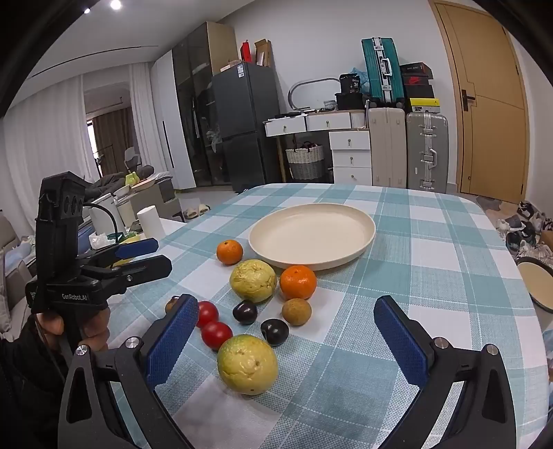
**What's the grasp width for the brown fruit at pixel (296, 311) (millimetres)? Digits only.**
30

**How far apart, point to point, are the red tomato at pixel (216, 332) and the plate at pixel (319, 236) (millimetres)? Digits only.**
245

